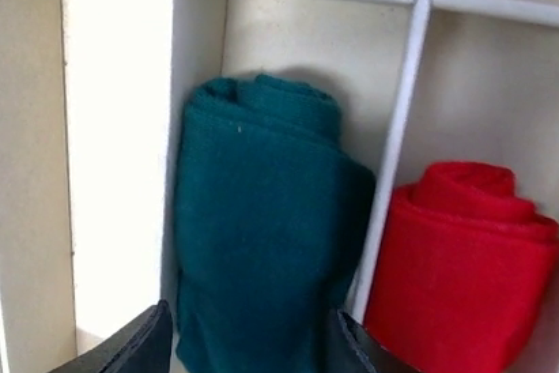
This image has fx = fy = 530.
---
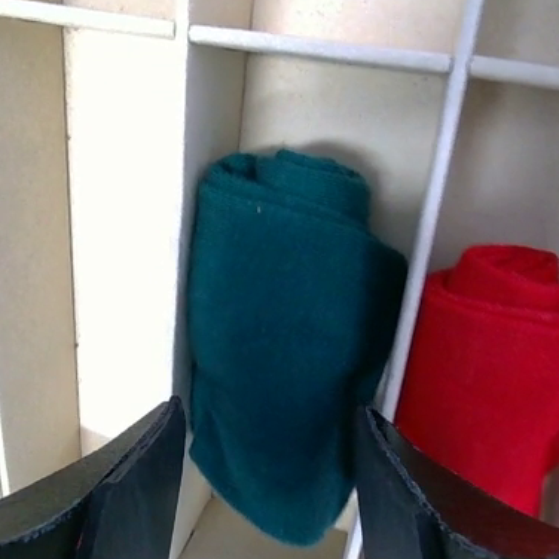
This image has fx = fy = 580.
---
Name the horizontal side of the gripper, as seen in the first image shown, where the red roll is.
right
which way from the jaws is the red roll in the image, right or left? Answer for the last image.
right
